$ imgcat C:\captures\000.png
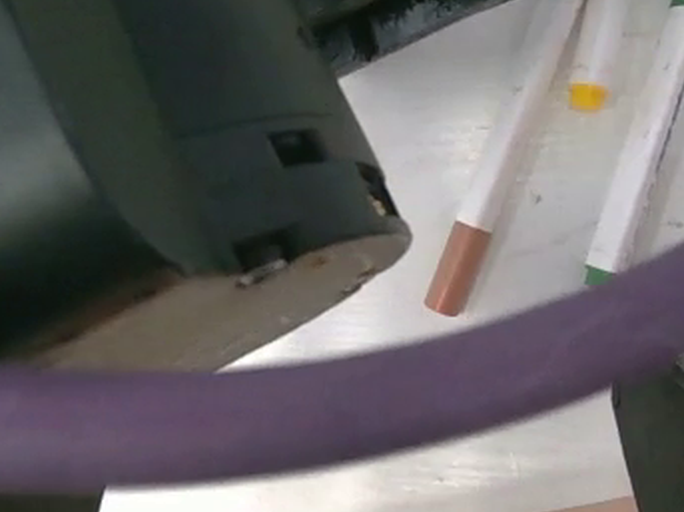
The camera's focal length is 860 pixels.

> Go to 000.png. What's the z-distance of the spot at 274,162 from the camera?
Approx. 85mm
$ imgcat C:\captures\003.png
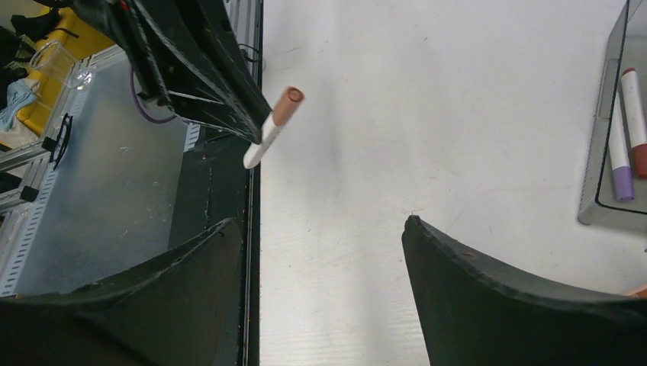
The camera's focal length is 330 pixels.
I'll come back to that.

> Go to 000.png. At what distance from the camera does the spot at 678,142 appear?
Approx. 274mm
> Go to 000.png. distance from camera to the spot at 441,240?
Approx. 288mm
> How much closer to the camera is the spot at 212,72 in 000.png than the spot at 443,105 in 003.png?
340mm
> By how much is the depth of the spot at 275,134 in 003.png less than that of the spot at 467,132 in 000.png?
50mm
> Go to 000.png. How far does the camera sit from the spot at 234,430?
Approx. 60mm
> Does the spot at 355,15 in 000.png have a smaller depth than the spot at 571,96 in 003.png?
Yep
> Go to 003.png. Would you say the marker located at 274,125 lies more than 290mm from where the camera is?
Nope
